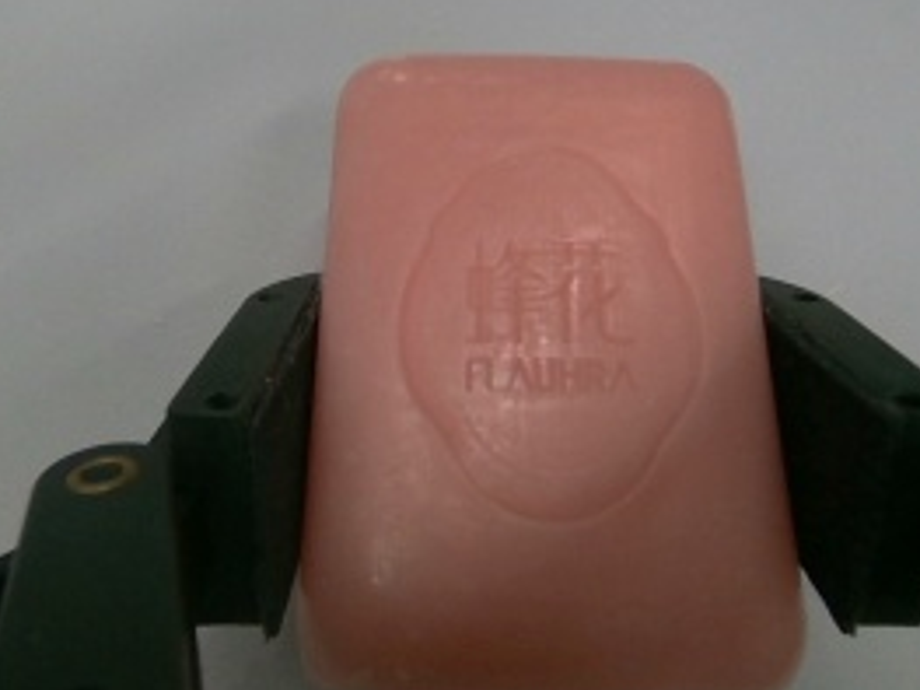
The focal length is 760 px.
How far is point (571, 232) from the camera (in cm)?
7.9
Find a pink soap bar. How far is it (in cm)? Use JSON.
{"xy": [547, 534], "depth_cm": 7.2}
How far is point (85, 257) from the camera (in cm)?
11.6
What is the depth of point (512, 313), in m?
0.077
